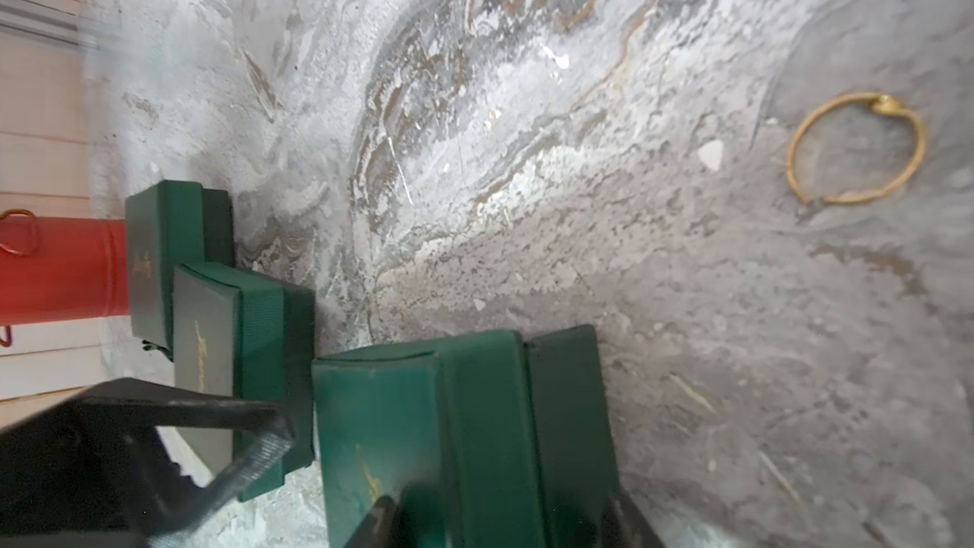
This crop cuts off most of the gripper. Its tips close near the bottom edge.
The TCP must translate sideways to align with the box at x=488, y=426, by 0.4 cm to the left.
